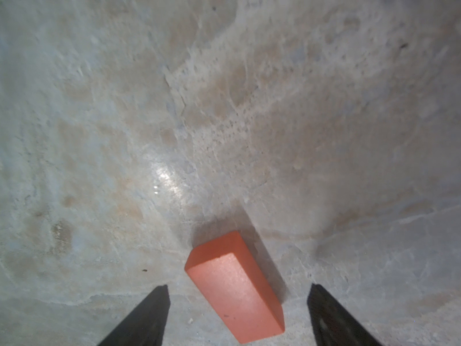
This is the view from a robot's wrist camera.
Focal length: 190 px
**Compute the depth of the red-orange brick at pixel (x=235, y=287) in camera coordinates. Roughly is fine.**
0.10 m

